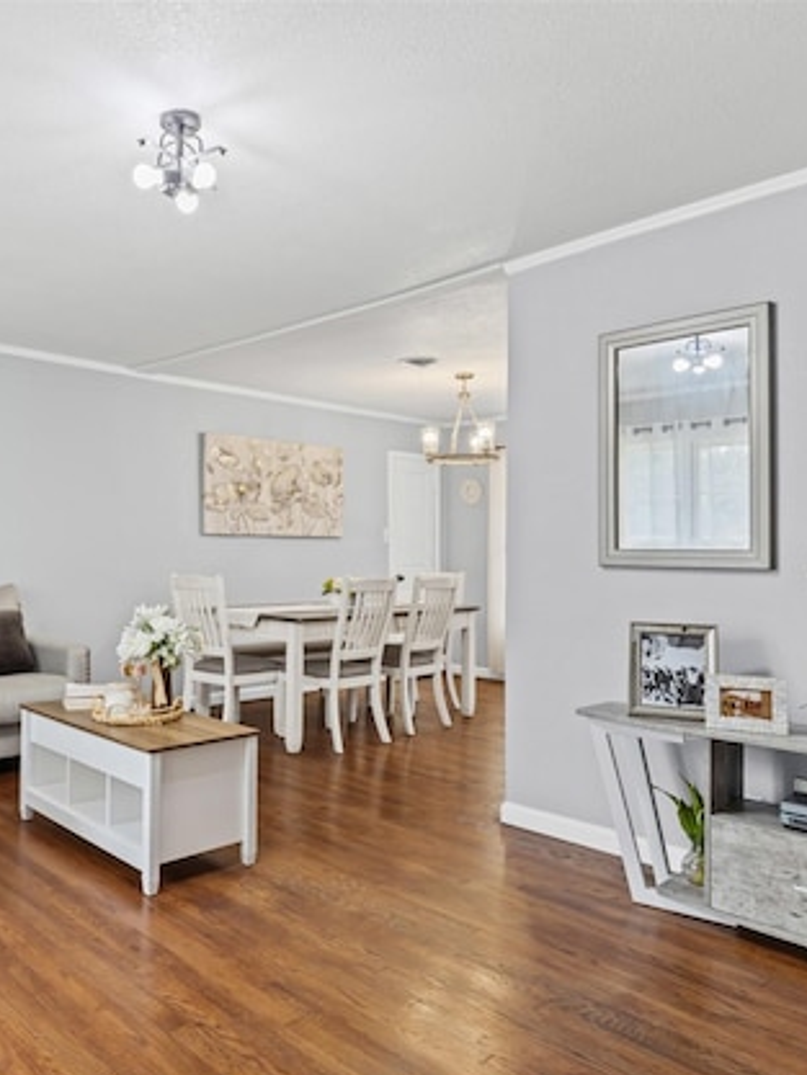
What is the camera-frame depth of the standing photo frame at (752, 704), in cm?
260.2
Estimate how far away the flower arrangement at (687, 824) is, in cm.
288.1
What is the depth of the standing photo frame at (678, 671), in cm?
287.3
